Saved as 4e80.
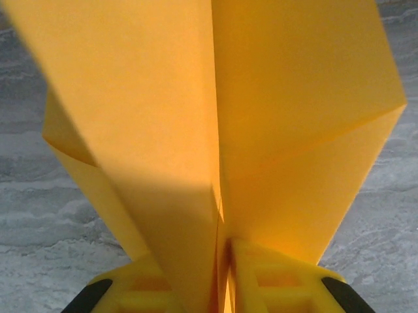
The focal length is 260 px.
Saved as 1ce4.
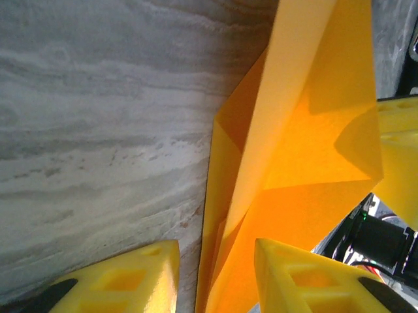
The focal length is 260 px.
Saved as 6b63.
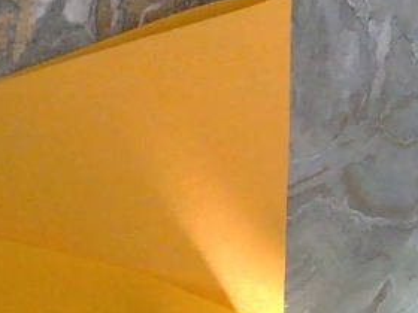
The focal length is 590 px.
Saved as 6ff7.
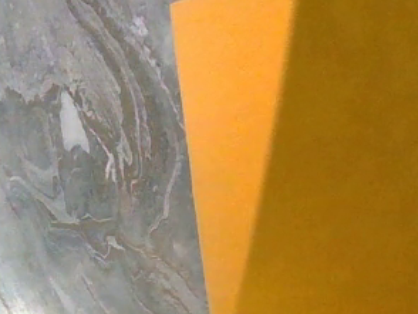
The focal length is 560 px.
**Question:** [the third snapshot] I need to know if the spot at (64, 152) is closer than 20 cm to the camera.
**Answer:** yes

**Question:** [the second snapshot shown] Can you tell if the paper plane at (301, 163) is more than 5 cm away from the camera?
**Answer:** yes

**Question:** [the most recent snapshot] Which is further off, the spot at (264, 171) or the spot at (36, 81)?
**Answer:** the spot at (36, 81)

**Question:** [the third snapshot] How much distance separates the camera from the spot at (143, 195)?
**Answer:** 7.8 cm

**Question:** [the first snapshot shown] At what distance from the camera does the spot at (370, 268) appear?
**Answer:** 10.5 cm

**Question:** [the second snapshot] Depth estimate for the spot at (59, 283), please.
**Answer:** 6.2 cm

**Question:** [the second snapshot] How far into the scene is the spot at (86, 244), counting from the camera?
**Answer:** 7.1 cm

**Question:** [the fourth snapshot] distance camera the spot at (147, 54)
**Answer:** 12.2 cm

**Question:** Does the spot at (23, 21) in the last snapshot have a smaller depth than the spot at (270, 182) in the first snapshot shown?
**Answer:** no

